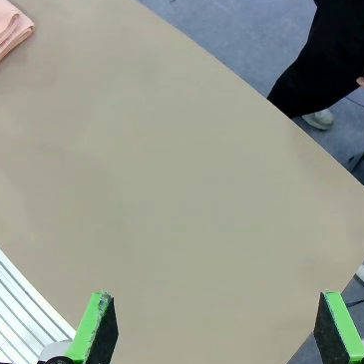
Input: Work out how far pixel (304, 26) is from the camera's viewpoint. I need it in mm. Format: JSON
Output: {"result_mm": 1914}
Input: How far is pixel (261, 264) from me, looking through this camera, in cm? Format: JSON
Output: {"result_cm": 65.0}
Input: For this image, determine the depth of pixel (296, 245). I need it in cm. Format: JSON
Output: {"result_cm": 66.4}
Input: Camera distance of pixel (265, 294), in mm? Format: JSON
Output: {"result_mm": 635}
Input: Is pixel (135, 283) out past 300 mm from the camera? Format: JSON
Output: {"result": true}
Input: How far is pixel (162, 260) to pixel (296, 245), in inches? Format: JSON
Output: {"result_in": 10.2}
